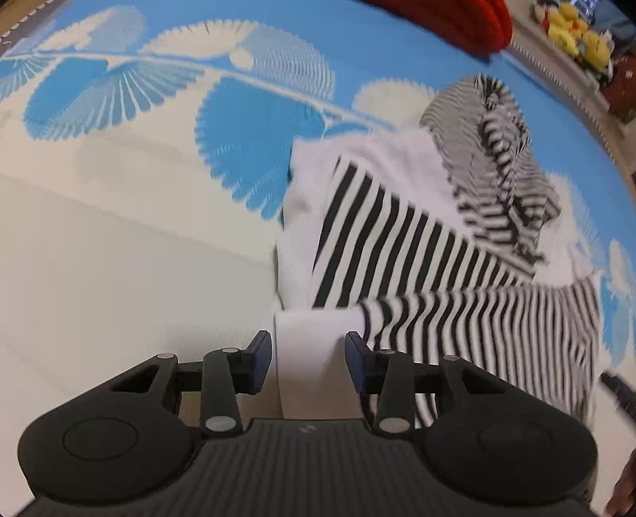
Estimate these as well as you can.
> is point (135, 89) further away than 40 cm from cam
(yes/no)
No.
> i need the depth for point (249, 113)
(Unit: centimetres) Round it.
27
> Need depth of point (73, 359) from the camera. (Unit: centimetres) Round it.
16
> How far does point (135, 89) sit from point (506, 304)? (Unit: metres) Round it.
0.47
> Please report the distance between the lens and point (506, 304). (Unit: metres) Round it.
0.25
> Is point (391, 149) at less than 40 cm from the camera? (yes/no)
Yes.
